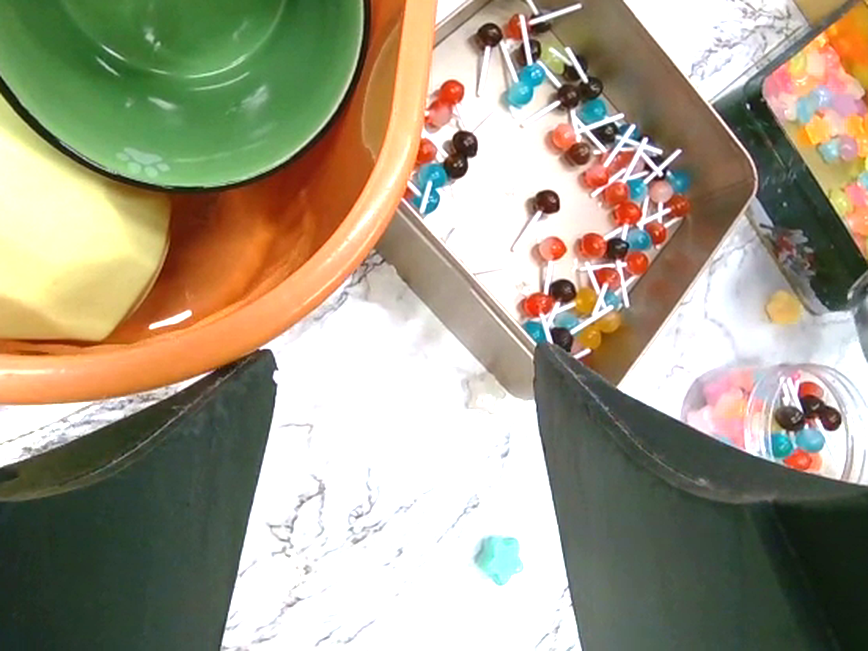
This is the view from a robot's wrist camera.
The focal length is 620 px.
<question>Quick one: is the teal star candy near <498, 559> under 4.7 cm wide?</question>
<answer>yes</answer>
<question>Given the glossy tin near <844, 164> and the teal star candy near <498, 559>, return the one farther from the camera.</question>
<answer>the glossy tin</answer>
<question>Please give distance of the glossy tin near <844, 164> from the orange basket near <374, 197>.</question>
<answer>46.0 cm</answer>
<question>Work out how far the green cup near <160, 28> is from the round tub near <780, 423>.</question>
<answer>36.9 cm</answer>
